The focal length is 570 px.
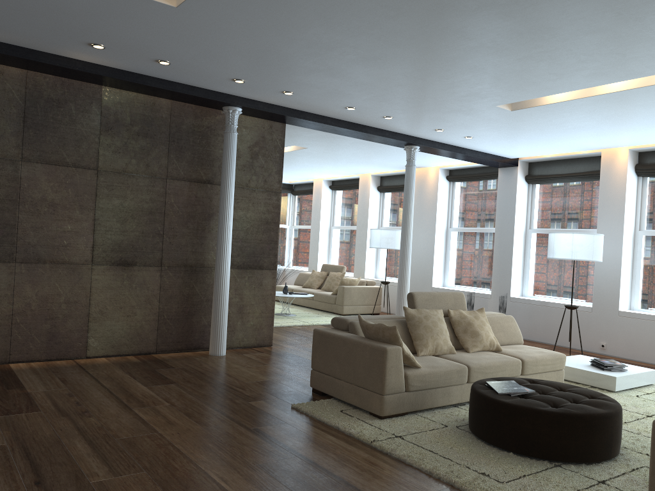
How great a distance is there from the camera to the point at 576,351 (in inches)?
332

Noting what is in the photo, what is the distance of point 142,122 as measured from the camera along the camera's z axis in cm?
627

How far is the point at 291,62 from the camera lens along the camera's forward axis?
5174mm

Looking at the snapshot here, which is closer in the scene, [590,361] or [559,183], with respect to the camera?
[590,361]

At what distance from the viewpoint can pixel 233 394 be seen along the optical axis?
496 cm

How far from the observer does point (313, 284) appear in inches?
487

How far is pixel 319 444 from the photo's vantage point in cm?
385

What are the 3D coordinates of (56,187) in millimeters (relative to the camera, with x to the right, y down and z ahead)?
(-2761, -590, 5781)

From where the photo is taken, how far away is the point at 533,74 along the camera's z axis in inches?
200

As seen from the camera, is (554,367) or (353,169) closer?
(554,367)

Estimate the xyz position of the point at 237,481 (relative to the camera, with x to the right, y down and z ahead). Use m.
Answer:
(-0.50, 1.32, 3.19)

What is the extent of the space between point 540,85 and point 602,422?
10.4 ft

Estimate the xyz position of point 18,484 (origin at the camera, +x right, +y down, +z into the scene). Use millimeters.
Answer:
(-1623, 1257, 2976)

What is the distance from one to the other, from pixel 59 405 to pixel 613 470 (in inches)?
156

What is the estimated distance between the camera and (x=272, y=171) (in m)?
7.27

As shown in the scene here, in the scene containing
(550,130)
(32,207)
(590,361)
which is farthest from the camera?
(550,130)

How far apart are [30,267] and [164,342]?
165 cm

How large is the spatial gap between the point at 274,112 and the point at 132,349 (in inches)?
125

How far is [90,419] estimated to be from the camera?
409cm

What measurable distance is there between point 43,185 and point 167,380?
2351 millimetres

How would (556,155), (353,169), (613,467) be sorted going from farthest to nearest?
1. (353,169)
2. (556,155)
3. (613,467)

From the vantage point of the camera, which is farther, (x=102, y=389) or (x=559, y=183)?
(x=559, y=183)

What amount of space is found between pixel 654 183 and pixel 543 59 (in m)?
4.62
